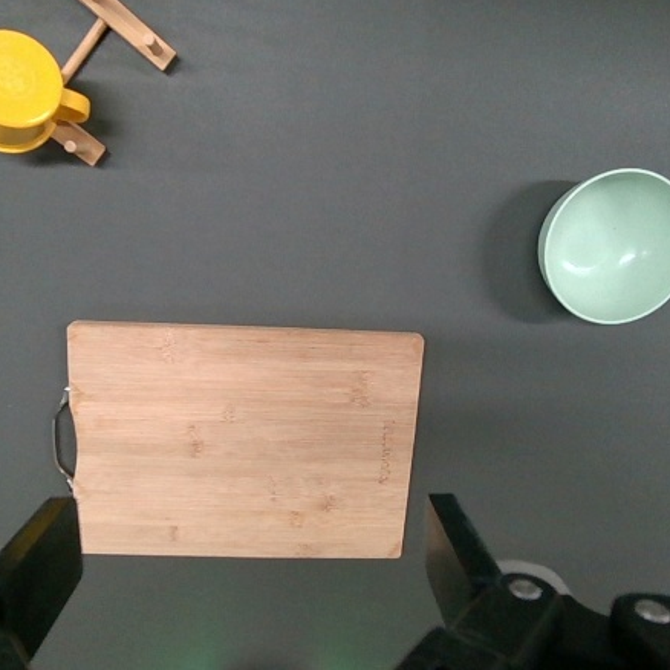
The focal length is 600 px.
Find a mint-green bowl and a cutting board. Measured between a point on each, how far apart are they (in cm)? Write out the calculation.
Mint-green bowl: pixel (618, 234), depth ≈ 54.5 cm
Cutting board: pixel (242, 441), depth ≈ 57.2 cm
Offset in the image plane ≈ 40.1 cm
Depth offset = 57.2 - 54.5 = 2.7 cm
Distance = sqrt(offset in the image plane^2 + depth offset^2) = sqrt(40.1^2 + 2.7^2) = 40.2 cm
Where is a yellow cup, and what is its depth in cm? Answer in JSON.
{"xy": [9, 100], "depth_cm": 40.7}
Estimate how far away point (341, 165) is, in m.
0.531
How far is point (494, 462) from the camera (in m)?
0.604
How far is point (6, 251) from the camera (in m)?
0.533
